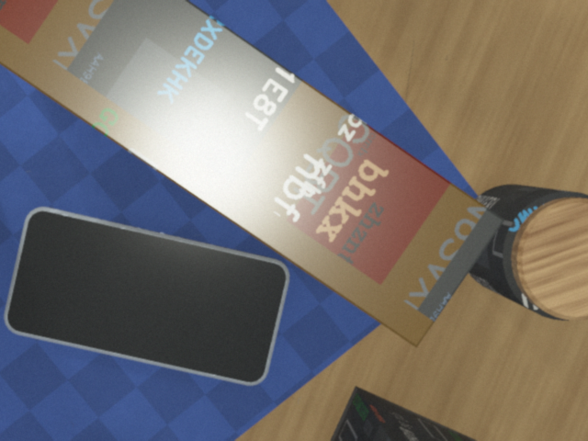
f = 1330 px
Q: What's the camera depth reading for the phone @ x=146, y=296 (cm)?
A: Approx. 72.9 centimetres.
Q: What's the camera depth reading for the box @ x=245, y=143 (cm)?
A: Approx. 45.0 centimetres.
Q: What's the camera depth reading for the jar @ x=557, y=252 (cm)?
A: Approx. 61.2 centimetres.
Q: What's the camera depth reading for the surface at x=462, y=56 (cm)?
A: Approx. 74.4 centimetres.
